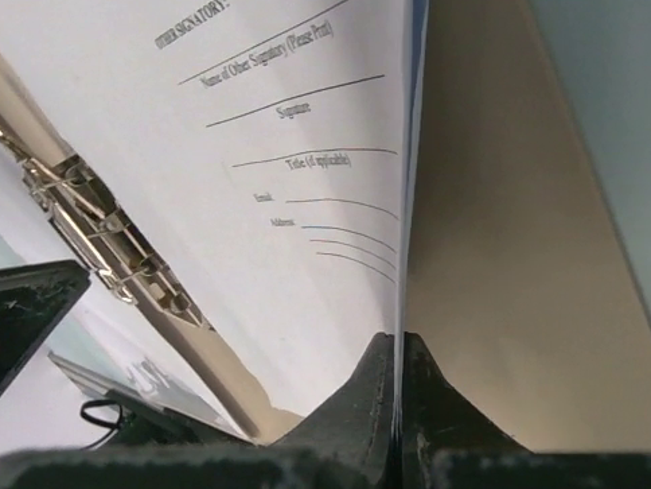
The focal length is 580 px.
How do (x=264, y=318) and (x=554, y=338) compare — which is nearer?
(x=554, y=338)

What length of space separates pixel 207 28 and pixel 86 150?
0.384 feet

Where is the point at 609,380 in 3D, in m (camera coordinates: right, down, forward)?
(0.067, 0.032, 0.127)

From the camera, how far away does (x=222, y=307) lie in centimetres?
25.5

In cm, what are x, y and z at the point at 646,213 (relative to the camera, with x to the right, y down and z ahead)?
(5.7, -0.6, 9.7)

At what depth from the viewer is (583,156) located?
0.098 m

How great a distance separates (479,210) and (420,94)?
2.7 centimetres

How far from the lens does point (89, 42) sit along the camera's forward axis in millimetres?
188

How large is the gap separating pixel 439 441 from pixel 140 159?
0.170 metres

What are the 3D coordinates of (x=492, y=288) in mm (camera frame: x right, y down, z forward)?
(39, 10, 132)

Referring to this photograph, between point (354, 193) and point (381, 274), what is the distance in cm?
2.6

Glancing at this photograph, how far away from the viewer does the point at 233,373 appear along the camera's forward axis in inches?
12.60

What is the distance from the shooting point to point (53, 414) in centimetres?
83.0

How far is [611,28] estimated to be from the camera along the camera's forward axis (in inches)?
3.27

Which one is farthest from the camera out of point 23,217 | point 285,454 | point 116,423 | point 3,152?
point 116,423

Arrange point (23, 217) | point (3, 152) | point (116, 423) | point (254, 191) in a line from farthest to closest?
point (116, 423) → point (23, 217) → point (3, 152) → point (254, 191)

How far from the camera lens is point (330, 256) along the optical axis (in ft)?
0.558

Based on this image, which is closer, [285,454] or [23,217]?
[285,454]

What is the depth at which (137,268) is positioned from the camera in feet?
0.888

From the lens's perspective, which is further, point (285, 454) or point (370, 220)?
point (370, 220)

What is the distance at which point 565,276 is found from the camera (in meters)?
0.116

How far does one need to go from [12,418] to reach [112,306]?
0.539m

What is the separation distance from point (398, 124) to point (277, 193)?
2.22 inches
